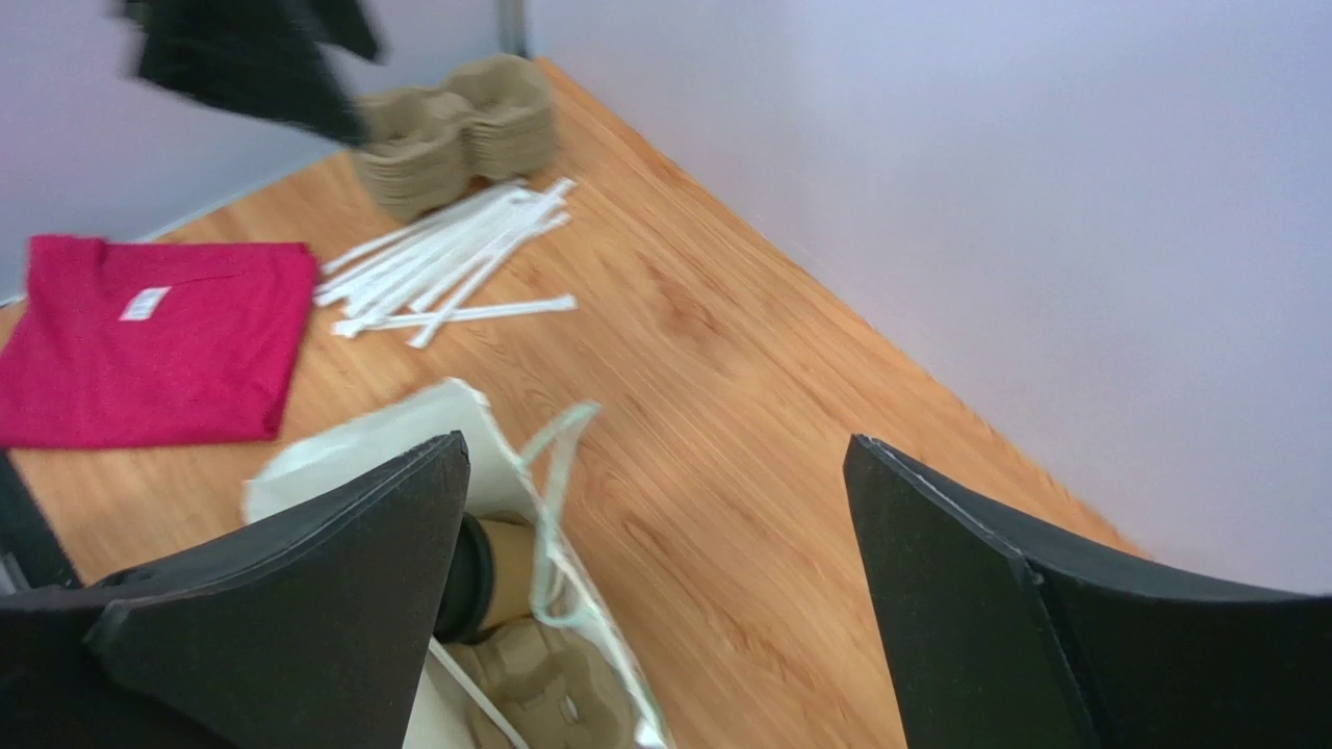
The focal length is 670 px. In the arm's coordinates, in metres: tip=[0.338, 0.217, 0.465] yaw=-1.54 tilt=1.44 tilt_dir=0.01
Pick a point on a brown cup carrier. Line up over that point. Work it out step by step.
Brown cup carrier: pixel (551, 688)
Where the gripper would land: (591, 690)
Error right in the picture ≈ -0.031 m
Error up in the picture ≈ 0.003 m
Picture right, in the arm's axes = (cos(yaw), sin(yaw)) = (cos(-1.54), sin(-1.54)) = (0.031, -1.000)
Picture up, in the arm's axes = (-sin(yaw), cos(yaw)) = (1.000, 0.031)
Move = error right · picture right + error up · picture up = -0.031 · (0.031, -1.000) + 0.003 · (1.000, 0.031) = (0.002, 0.031) m
Goal = tip + move = (0.338, 0.217) + (0.002, 0.031) = (0.340, 0.248) m
Distance to move = √(0.002² + 0.031²) = 0.031 m
Lined up before the move (within 0.02 m)? 0.031 ≥ 0.02, so no
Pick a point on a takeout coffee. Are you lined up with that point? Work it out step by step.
Takeout coffee: pixel (498, 566)
Where the gripper would land: (591, 690)
Error right in the picture ≈ -0.069 m
Error up in the picture ≈ 0.064 m
Picture right, in the arm's axes = (cos(yaw), sin(yaw)) = (cos(-1.54), sin(-1.54)) = (0.031, -1.000)
Picture up, in the arm's axes = (-sin(yaw), cos(yaw)) = (1.000, 0.031)
Move = error right · picture right + error up · picture up = -0.069 · (0.031, -1.000) + 0.064 · (1.000, 0.031) = (0.062, 0.071) m
Goal = tip + move = (0.338, 0.217) + (0.062, 0.071) = (0.400, 0.288) m
Distance to move = √(0.062² + 0.071²) = 0.094 m
Lined up (within 0.02 m)? 0.094 ≥ 0.02, so no
